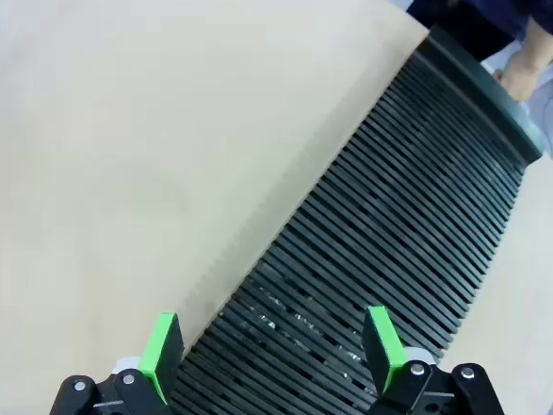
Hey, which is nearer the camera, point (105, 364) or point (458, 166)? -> Point (105, 364)
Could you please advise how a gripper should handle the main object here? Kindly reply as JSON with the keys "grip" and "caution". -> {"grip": "Hold it gently by a solid outer edge", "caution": "Avoid prying at the thin slats, and wait until the person's hand is clear"}
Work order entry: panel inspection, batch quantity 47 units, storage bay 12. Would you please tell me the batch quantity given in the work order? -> The batch quantity is 47 units.
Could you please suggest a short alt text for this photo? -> Dark slatted object on a pale surface
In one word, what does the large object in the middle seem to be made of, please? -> Plastic
